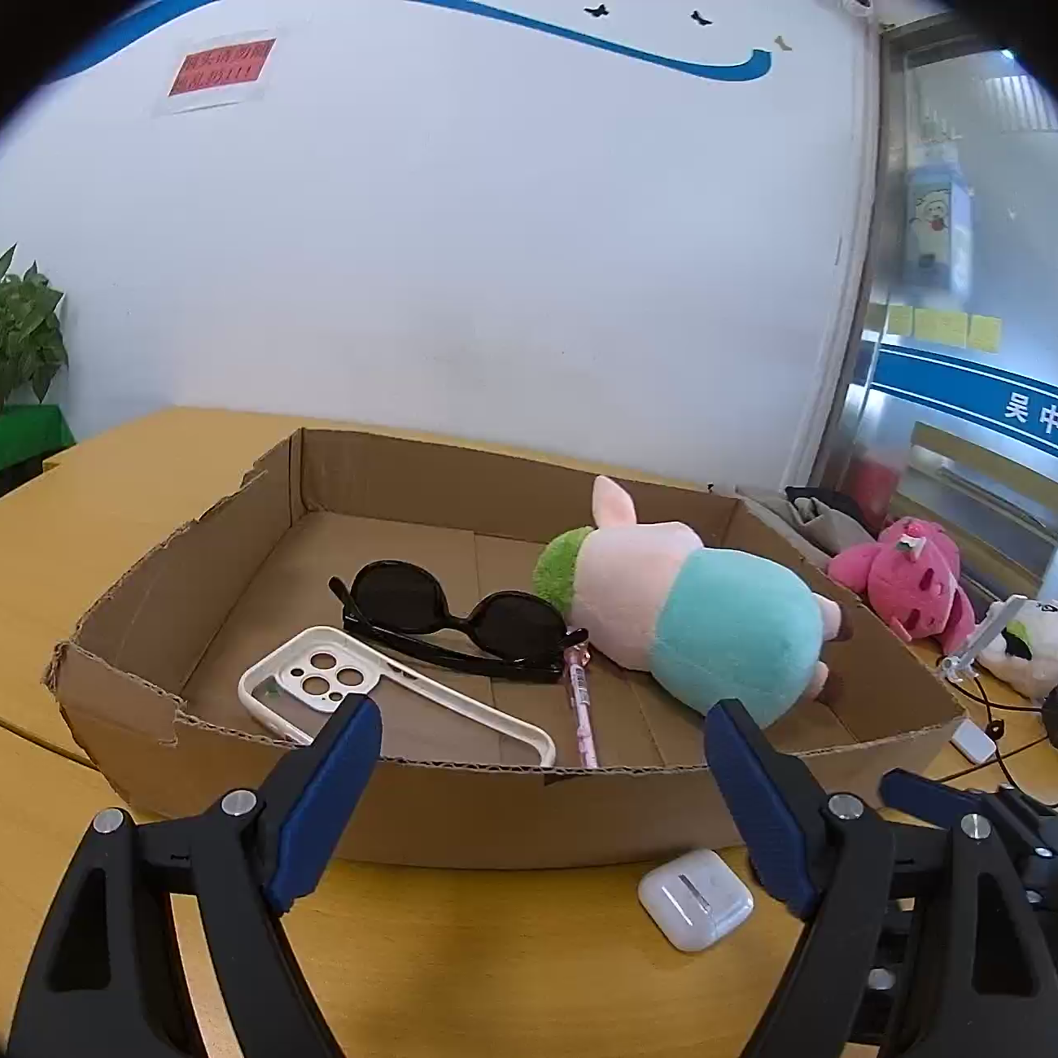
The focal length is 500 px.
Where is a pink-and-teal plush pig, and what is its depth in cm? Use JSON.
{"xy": [716, 622], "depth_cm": 25.5}
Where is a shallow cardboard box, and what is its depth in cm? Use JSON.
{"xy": [440, 798], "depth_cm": 13.4}
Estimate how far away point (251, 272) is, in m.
0.686
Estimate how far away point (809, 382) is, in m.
0.940
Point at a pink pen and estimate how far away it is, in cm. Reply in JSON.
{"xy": [576, 655], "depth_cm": 30.6}
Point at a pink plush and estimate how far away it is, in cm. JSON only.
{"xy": [906, 574], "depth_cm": 47.7}
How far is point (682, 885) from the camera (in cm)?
16.6
